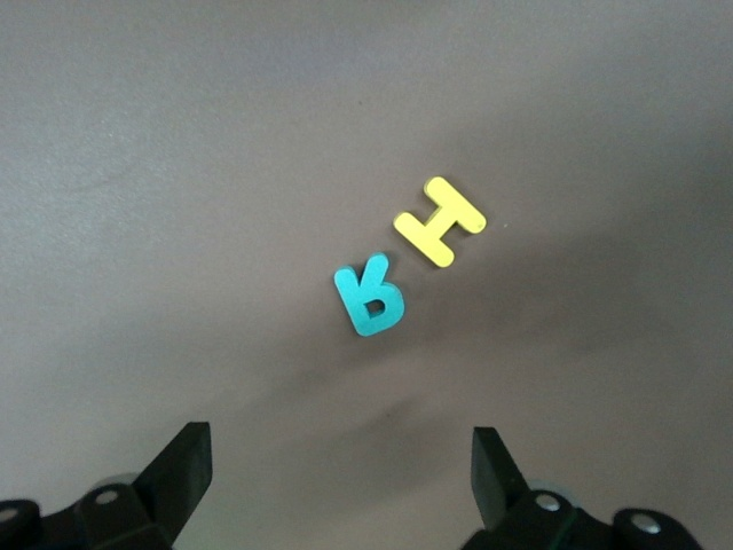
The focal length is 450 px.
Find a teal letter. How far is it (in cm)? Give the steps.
Position in the image: (364, 292)
Edge pixels: (345, 306), (395, 285)
Apparent size = √((395 - 345)² + (306 - 285)²) = 54 px
Actual size ≈ 2.4 cm
Depth = focal length × actual size / apparent size = 450 × 2.4 / 54 = 20.0 cm
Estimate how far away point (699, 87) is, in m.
0.188
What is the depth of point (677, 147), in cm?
19.4
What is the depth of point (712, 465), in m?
0.240
